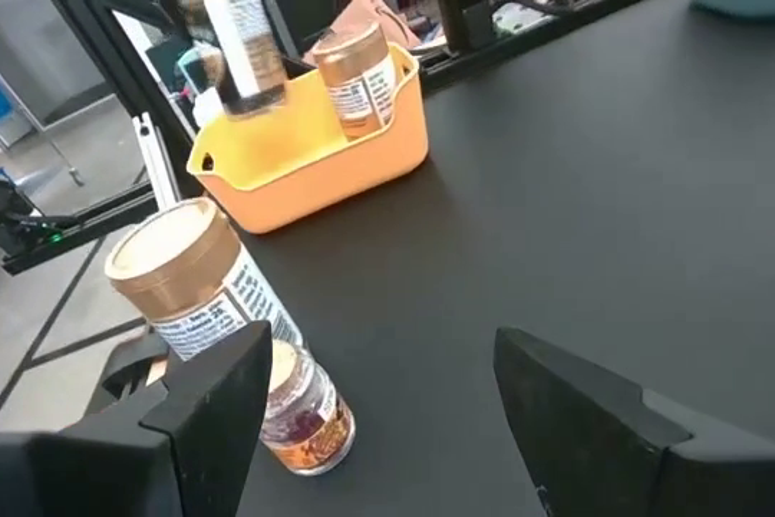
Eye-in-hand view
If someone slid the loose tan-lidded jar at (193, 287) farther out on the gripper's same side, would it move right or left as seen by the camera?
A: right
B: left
B

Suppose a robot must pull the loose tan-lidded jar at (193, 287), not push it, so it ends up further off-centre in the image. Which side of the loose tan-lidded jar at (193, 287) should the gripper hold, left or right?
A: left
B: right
A

